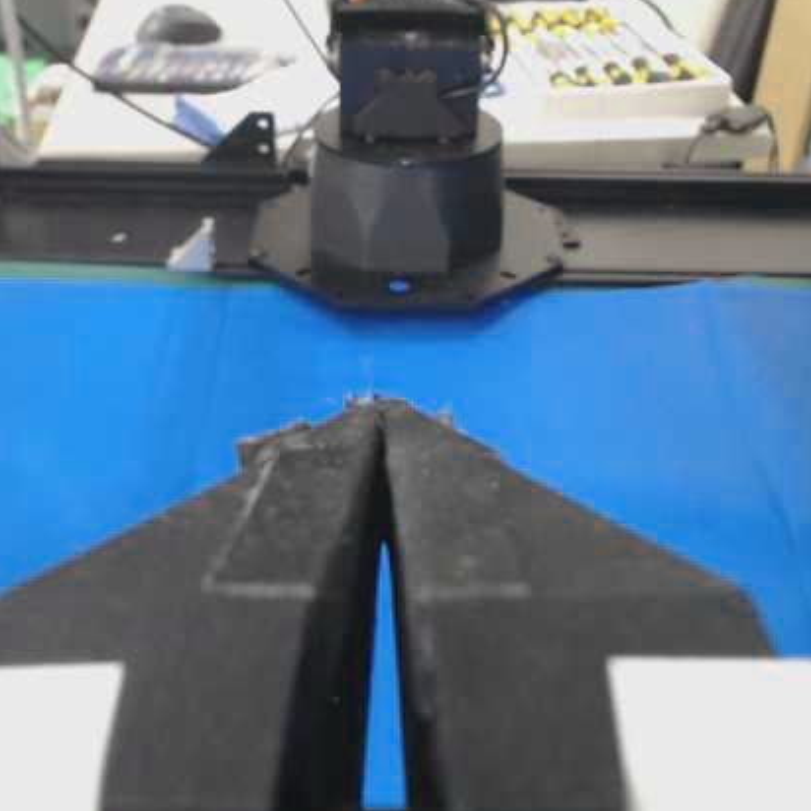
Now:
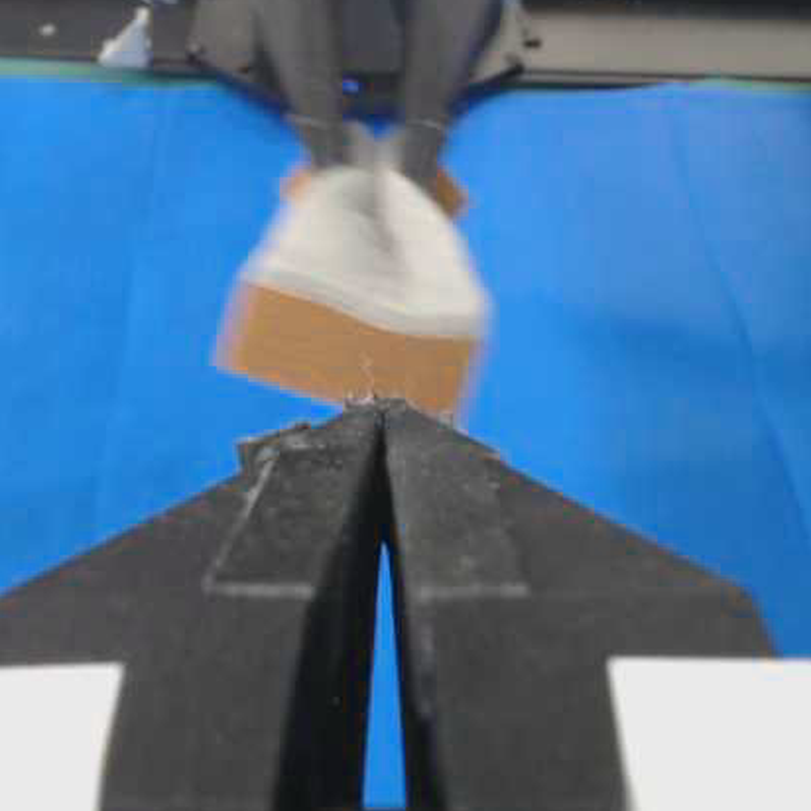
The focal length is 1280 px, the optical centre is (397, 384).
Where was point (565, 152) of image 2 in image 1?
[604, 345]
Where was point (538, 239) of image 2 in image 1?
[579, 426]
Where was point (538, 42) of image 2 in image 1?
[577, 244]
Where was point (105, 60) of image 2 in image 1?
[172, 264]
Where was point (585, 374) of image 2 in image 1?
hidden
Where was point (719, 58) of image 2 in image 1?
[750, 256]
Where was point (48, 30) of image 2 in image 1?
[119, 239]
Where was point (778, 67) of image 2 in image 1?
[807, 265]
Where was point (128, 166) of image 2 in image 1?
[191, 360]
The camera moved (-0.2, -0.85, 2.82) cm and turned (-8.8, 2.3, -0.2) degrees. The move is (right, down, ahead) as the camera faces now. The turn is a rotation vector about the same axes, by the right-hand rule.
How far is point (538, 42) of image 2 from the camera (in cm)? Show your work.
In image 1: (577, 244)
Lens distortion: small
With the camera's turn undone = (577, 244) rotated by (8.8, -2.3, 0.2) degrees = (530, 42)
Parallax in x = 530 - 538 = -8 px, too small to triangulate
Estimated depth ≈ 83.4 cm
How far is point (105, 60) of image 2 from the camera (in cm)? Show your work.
In image 1: (172, 264)
Lens distortion: small
With the camera's turn undone = (172, 264) rotated by (8.8, -2.3, 0.2) degrees = (112, 58)
Parallax in x = 112 - 105 = 7 px, too small to triangulate
Estimated depth ≈ 77.7 cm
